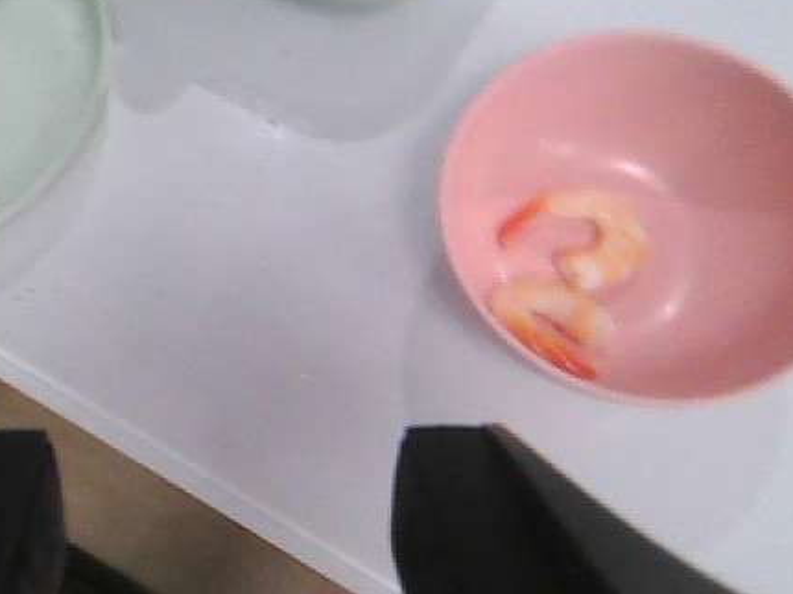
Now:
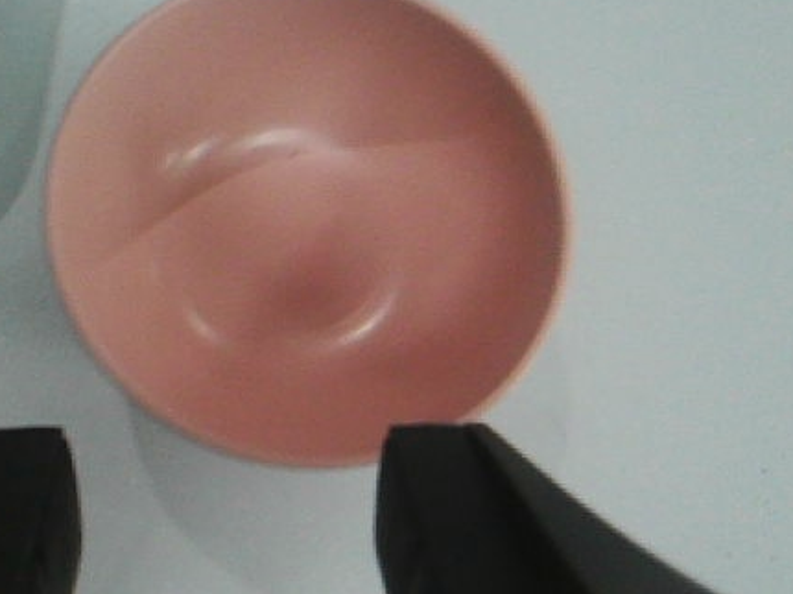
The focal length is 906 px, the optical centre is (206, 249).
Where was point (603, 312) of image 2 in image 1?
out of view
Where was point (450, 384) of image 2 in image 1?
[748, 354]
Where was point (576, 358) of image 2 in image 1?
out of view
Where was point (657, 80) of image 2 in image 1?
out of view
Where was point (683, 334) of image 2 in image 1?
out of view
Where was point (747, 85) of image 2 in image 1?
out of view
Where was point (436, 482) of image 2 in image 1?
on the gripper
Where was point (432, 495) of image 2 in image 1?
on the gripper
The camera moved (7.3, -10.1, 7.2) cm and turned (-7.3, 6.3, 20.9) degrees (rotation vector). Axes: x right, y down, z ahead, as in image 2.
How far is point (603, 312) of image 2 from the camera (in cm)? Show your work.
In image 1: out of view, so can't triangulate
Depth by eye: about 28.8 cm
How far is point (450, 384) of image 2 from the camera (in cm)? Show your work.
In image 1: (748, 354)
Lens distortion: small
Corrected for the turn = (748, 354) rotated by (7.3, -6.3, -20.9) degrees = (607, 65)
Disparity in y = 65 - 384 = -319 px
Pixels from centre = 65 - 249 = -184 px
Depth = (focal length * move down - pixels from centre * move ahead) / disparity = (906 * (-10.1) - (-184) * 7.2) / (-319) = (-9150.6 - (-1324.8)) / (-319) = -7825.8 / (-319) = 24.5 cm
